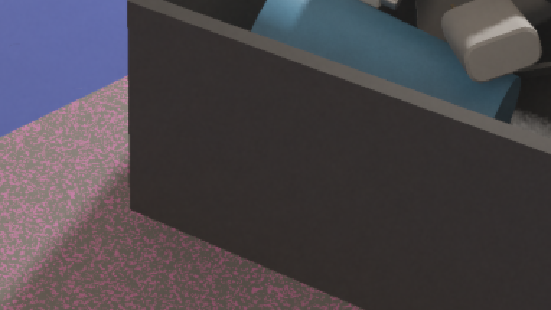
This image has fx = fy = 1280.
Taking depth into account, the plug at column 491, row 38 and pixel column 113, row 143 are 19.3 centimeters apart.
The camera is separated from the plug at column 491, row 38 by 53.4 centimeters.
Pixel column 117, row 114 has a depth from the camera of 63.7 centimeters.
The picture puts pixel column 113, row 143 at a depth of 62.2 centimeters.
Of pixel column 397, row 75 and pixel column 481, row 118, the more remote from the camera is pixel column 397, row 75.
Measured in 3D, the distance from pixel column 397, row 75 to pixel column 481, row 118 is 9.1 centimeters.
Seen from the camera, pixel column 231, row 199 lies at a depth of 55.3 centimeters.
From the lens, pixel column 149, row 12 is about 50.6 centimeters away.
